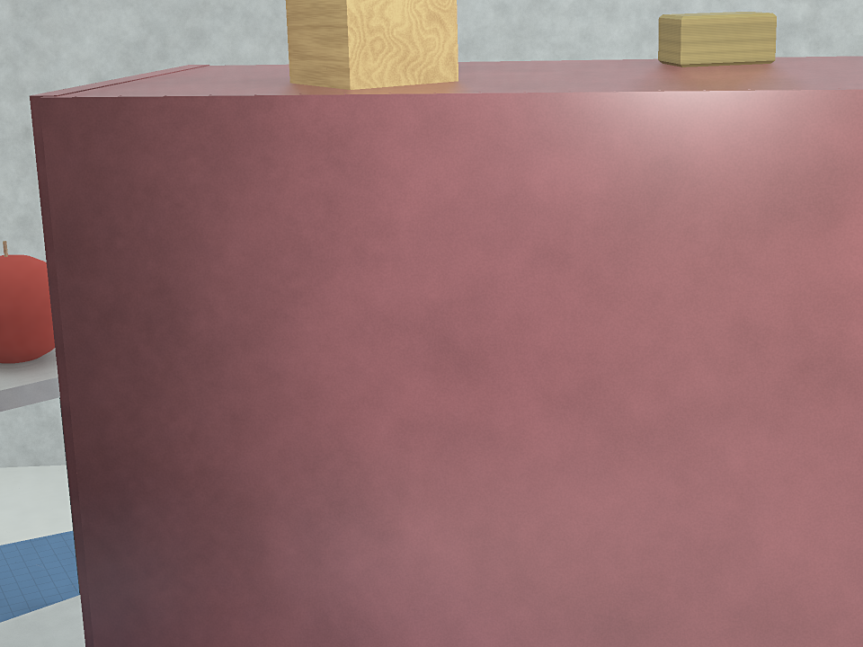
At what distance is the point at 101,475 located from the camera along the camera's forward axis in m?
0.602

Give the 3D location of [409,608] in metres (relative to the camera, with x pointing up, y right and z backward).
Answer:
(-0.123, -0.010, -0.587)

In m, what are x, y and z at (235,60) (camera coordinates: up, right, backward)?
(0.622, -0.463, -3.212)

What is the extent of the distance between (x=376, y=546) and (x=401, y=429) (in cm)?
5.5

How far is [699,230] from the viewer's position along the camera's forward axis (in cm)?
52.0

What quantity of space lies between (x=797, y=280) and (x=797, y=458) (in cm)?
7.2

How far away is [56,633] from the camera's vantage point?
1.019 meters

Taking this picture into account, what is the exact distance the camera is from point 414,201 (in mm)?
541

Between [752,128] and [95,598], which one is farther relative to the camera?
[95,598]

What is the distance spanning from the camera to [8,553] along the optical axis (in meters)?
1.199

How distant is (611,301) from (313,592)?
7.34 inches

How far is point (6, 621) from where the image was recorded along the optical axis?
1041 millimetres

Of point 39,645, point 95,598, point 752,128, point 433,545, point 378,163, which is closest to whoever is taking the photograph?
point 752,128

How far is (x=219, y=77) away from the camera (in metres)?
0.643

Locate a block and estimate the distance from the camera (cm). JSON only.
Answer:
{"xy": [716, 39], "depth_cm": 62.1}

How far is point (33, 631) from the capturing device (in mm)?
1024

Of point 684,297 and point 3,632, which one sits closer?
point 684,297

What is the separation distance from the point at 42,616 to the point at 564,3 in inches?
96.67
